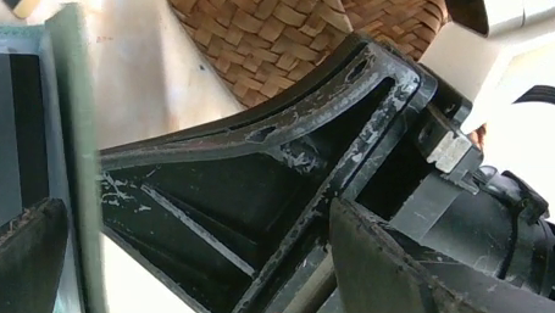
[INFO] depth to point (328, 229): 15.5 cm.
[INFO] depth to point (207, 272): 17.5 cm.
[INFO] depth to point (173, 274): 17.4 cm.
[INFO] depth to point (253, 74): 24.8 cm.
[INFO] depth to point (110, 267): 21.3 cm.
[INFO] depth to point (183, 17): 23.1 cm.
